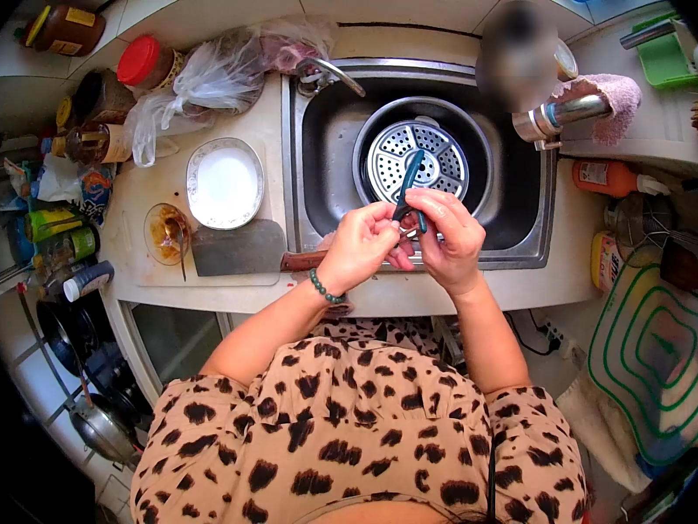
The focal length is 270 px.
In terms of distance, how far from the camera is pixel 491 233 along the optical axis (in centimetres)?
58.2

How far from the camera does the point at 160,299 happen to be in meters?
0.543

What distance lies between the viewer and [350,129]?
0.581 meters

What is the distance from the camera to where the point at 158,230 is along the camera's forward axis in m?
0.454

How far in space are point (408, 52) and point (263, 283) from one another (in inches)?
20.28

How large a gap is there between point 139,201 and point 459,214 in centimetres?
63.3

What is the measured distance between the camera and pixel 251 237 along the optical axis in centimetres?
46.3

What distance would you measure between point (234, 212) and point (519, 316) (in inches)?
45.66

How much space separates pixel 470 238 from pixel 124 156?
640 millimetres

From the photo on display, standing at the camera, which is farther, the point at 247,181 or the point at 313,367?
the point at 247,181

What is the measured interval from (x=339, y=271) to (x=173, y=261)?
1.227 ft

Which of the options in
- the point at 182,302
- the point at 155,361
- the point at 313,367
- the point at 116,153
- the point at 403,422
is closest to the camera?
the point at 403,422

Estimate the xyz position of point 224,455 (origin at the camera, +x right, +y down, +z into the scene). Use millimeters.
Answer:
(-99, 157, 158)

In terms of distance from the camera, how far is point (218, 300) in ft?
1.747

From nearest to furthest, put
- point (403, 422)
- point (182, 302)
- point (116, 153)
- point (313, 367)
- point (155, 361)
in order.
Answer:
point (403, 422)
point (313, 367)
point (116, 153)
point (182, 302)
point (155, 361)

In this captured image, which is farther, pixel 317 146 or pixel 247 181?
pixel 317 146

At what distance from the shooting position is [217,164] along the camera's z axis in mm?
418

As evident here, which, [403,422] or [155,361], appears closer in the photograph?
[403,422]

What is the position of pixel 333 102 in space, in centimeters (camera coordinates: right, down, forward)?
(-3.4, -36.1, 53.2)

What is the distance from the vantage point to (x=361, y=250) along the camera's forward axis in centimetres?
28.4

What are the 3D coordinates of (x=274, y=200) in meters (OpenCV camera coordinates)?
(-0.132, -0.109, 0.458)

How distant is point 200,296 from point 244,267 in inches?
6.04

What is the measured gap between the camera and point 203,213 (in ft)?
1.434
